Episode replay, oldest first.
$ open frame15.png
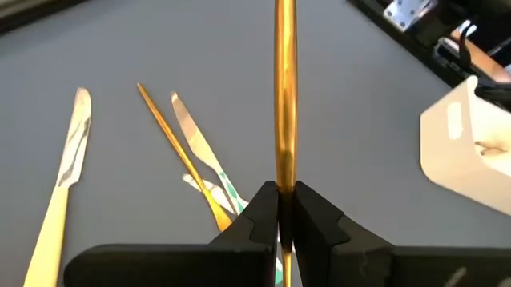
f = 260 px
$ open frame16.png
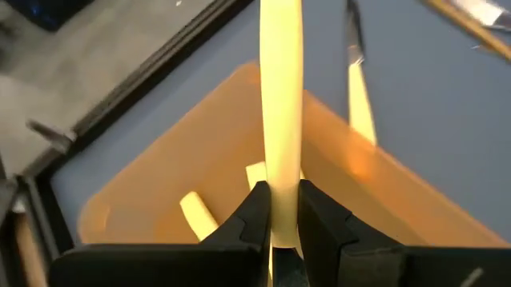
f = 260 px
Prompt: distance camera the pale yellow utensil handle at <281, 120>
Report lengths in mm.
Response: About 91 mm

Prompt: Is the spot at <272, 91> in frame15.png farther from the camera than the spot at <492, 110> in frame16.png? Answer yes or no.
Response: Yes

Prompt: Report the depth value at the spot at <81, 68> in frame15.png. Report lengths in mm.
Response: About 277 mm

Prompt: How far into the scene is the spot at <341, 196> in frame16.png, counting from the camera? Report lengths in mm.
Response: About 207 mm

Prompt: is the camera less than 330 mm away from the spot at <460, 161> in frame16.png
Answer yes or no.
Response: Yes

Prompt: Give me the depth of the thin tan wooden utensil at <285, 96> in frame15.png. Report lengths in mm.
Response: About 84 mm

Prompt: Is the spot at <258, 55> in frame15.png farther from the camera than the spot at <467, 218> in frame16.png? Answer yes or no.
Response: Yes

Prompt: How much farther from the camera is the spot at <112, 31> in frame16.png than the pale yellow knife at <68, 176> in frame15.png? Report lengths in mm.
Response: 1676 mm

